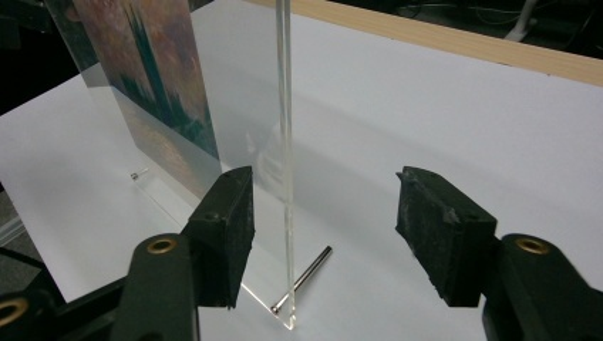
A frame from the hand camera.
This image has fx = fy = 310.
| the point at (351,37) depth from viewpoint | 18.6 inches |
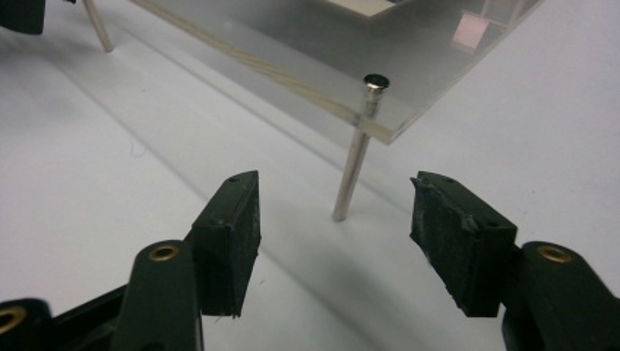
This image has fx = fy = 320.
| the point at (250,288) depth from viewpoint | 5.1 inches |
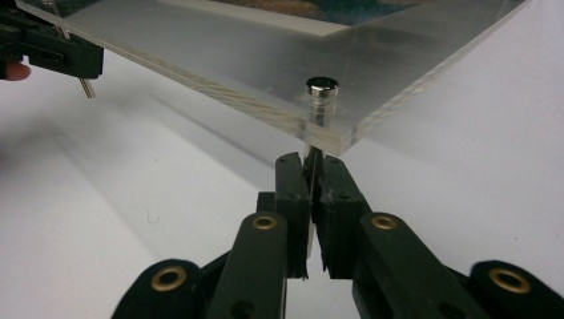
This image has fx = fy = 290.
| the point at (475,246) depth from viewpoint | 5.6 inches |
